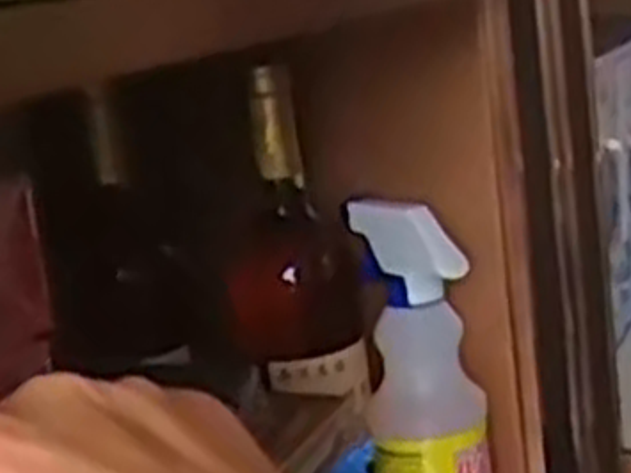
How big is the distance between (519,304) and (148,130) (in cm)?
23.6

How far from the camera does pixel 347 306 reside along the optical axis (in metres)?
0.72

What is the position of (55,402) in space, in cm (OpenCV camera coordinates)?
(-5.2, 3.3, 26.8)

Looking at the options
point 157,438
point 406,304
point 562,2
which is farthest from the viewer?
point 562,2

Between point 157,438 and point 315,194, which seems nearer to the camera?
point 157,438

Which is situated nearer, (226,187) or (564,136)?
(226,187)

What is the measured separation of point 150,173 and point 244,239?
0.224ft

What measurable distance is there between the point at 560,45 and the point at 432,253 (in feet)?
0.70

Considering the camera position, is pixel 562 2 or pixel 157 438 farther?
pixel 562 2

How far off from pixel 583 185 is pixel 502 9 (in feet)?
0.66

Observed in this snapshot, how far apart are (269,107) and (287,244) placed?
0.252 ft

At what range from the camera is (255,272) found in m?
0.73

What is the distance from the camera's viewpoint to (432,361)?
0.71 meters

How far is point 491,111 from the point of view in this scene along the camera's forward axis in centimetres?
71.2

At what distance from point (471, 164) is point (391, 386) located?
138 mm

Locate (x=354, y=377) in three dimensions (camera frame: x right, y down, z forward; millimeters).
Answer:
(22, 79, 723)

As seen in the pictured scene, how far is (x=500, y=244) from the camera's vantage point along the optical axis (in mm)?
751

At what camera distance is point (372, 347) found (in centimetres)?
71.8

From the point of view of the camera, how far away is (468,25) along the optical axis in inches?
26.87

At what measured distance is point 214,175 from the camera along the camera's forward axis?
735mm

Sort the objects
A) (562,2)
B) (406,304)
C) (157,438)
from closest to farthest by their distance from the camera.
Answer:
1. (157,438)
2. (406,304)
3. (562,2)

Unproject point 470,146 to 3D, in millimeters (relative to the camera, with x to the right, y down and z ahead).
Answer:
(89, -52, 737)

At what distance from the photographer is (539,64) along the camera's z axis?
77.8 centimetres
